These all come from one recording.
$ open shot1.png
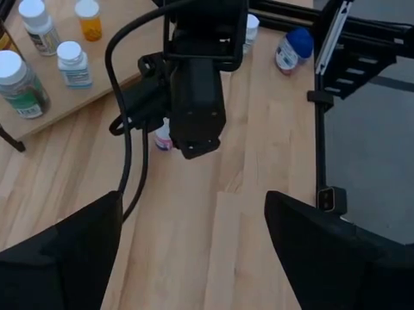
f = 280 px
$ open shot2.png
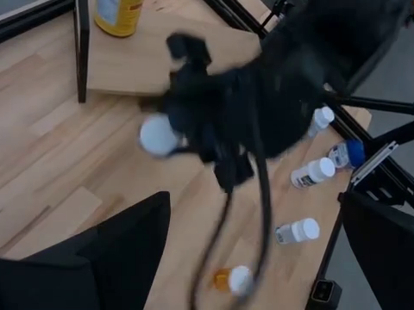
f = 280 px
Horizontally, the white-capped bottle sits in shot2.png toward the right.
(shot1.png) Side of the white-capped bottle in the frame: left.
